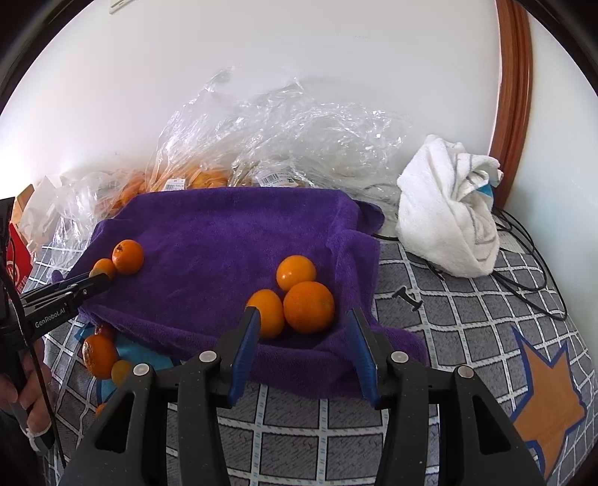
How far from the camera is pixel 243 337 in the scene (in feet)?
0.29

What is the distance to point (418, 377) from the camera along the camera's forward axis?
0.204 feet

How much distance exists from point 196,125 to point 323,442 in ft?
1.47

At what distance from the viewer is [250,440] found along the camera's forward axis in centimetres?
11.4

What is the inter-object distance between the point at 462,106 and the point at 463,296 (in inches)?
15.14

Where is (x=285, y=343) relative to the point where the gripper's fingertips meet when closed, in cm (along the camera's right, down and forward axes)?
(-1.5, 3.1, 3.7)

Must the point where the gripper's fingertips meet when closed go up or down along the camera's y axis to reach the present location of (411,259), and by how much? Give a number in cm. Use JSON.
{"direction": "up", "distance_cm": 3.1}

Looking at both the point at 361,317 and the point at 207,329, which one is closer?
the point at 361,317

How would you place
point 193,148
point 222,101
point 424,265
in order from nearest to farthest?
point 424,265
point 222,101
point 193,148

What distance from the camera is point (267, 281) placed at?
21.3cm

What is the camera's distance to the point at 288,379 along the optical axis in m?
0.13

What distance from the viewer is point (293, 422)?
125 millimetres

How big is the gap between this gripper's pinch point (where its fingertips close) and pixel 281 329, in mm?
41

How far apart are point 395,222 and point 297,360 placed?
0.728 ft

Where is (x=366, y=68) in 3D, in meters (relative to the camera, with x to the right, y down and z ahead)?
(0.109, -0.319, 0.290)

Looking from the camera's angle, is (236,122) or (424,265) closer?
(424,265)

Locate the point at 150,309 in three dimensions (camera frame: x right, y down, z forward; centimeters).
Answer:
(-15.1, 5.4, 18.7)

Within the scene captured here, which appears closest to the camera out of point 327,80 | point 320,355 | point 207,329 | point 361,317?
point 361,317

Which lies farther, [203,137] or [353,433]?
[203,137]

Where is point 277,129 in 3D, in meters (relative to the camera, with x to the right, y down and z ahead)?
(-0.041, -0.199, 0.327)

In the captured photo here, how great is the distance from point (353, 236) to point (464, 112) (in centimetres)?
40.5

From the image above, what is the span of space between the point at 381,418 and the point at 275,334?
9.9 centimetres

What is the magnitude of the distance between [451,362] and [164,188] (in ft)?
1.50

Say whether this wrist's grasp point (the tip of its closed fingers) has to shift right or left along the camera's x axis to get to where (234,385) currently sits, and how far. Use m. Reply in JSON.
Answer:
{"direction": "left", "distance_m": 0.024}

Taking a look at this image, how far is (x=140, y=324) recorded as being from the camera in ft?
0.46

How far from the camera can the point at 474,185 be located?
20.4 centimetres

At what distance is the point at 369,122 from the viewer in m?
0.27
